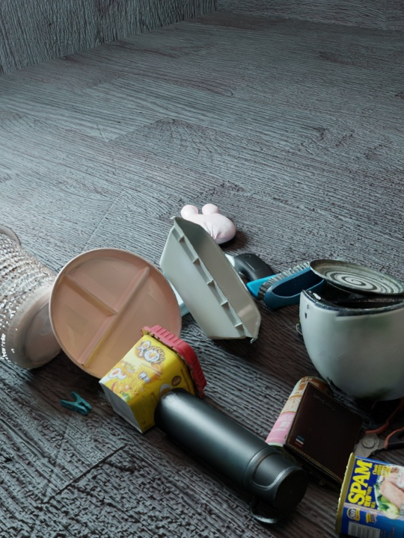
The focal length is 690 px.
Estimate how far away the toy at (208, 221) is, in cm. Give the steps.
Opposite edges: (185, 204), (232, 239)
True size across the view: about 12.6 cm
Apparent size = sqrt((232 - 185)^2 + (239 - 204)^2) = 59 px
Depth = focal length * true size / apparent size = 690 * 12.6 / 59 = 147.4 cm
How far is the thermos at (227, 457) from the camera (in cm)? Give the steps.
Opposite edges: (168, 391), (295, 509)
True size across the view: about 22.9 cm
Apparent size = sqrt((295 - 168)^2 + (509 - 391)^2) = 173 px
Depth = focal length * true size / apparent size = 690 * 22.9 / 173 = 91.3 cm
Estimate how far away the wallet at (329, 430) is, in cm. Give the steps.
Opposite edges: (308, 383), (338, 489)
True size across the view: about 14.8 cm
Apparent size = sqrt((338 - 308)^2 + (489 - 383)^2) = 110 px
Depth = focal length * true size / apparent size = 690 * 14.8 / 110 = 92.8 cm
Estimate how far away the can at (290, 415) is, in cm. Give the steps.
Opposite edges: (321, 380), (265, 442)
True size across the view: about 11.6 cm
Apparent size = sqrt((321 - 265)^2 + (442 - 380)^2) = 84 px
Depth = focal length * true size / apparent size = 690 * 11.6 / 84 = 95.3 cm
